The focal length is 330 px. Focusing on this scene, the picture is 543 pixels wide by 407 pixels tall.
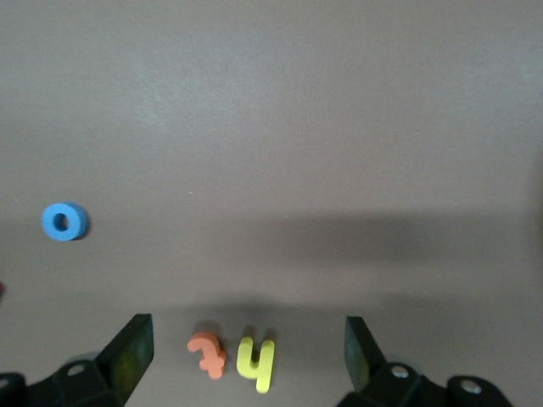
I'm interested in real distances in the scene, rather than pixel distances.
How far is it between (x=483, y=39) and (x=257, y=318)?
0.711 ft

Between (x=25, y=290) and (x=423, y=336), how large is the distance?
26.9cm

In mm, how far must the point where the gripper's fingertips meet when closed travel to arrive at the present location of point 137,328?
55

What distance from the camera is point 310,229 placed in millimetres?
207

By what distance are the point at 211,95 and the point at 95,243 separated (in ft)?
0.404

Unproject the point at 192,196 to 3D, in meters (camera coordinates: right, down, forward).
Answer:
(-0.052, -0.005, 0.208)

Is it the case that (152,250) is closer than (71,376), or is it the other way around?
(71,376)

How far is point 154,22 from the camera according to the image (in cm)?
19.6

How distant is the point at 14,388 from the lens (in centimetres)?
9.7

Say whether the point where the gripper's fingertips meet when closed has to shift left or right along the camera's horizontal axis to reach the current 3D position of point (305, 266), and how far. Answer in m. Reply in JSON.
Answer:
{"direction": "right", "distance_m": 0.031}

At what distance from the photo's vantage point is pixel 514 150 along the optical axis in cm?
19.4

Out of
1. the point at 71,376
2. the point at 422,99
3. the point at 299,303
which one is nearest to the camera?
the point at 71,376

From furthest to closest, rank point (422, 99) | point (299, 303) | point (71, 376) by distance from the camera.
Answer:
point (299, 303) → point (422, 99) → point (71, 376)

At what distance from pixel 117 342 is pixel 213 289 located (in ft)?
0.311

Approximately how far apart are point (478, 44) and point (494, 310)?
0.163 meters

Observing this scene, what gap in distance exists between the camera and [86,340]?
225 mm

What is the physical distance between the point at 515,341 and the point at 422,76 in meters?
0.177

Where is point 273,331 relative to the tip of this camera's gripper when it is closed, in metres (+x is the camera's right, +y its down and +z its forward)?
(0.011, 0.024, 0.053)

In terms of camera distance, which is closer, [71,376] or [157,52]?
[71,376]

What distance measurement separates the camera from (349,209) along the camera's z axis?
0.204 metres

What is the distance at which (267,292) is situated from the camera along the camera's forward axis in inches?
8.40

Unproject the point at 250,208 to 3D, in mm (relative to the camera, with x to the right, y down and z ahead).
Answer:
(-14, 2, 207)

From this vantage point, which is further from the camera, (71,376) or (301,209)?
(301,209)

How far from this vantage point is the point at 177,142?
0.670 feet

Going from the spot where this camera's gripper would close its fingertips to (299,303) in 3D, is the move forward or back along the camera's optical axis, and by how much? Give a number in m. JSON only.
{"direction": "forward", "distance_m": 0.050}

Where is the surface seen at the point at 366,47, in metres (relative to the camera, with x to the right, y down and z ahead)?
(0.055, -0.092, 0.191)

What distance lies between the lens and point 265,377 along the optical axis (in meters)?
0.213
